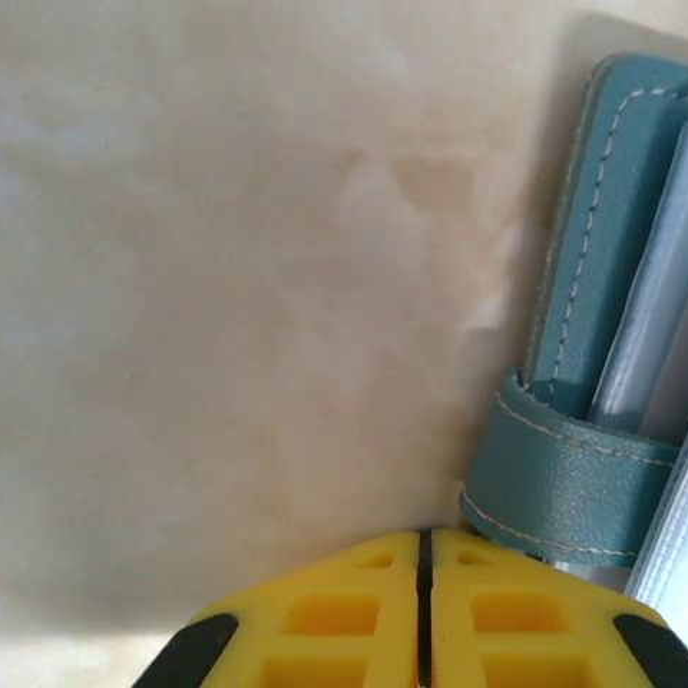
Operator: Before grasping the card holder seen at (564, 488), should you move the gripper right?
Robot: Yes.
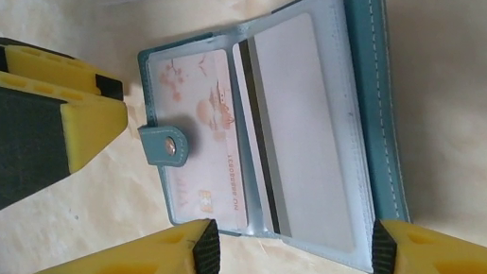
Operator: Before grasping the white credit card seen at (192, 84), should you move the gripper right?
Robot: No.
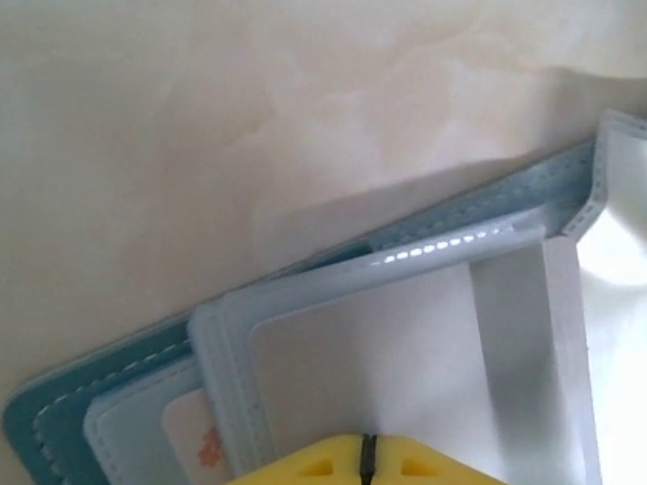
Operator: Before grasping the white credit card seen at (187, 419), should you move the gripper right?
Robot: No.
